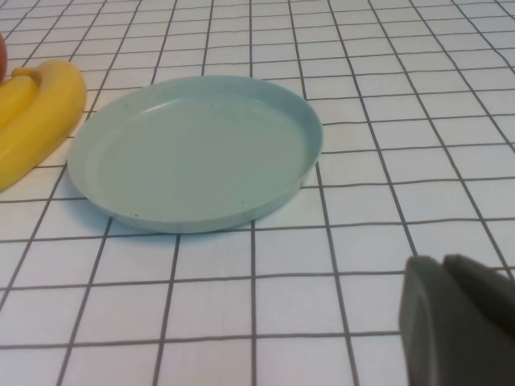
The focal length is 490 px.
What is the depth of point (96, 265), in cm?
31.4
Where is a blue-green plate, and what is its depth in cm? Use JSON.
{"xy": [199, 153], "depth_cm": 40.1}
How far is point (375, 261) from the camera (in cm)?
30.5
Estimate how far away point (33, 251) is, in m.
0.327
